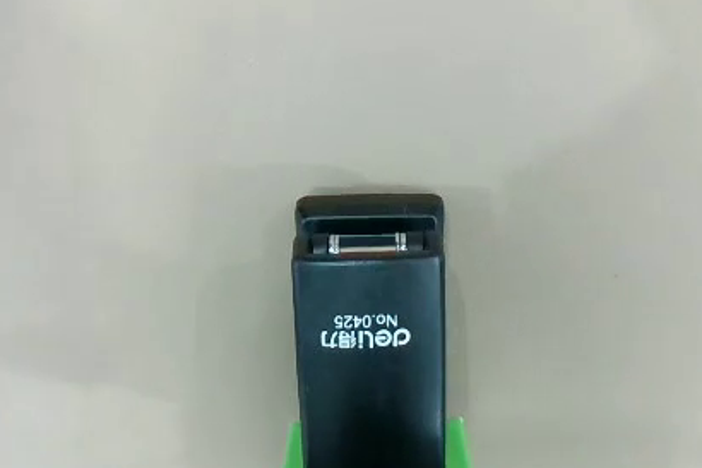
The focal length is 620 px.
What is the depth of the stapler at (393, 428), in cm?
12.1
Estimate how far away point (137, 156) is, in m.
0.141
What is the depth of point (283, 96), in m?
0.130
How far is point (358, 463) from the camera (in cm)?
11.8
